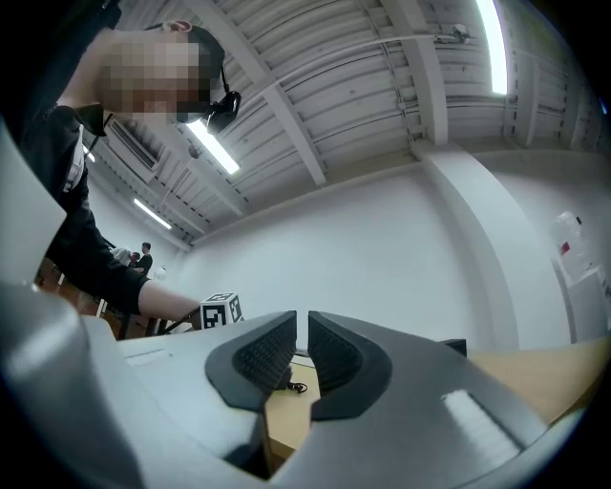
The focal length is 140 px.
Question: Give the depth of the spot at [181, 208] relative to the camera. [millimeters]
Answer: It's 2834mm away.

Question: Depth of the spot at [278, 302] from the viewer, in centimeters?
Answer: 142.7cm from the camera.

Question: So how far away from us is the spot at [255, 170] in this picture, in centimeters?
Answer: It's 210.4cm away.

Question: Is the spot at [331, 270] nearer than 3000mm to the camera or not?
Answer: Yes

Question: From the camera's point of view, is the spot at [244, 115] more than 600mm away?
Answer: Yes

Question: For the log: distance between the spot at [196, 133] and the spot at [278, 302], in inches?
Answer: Approximately 81.4in.

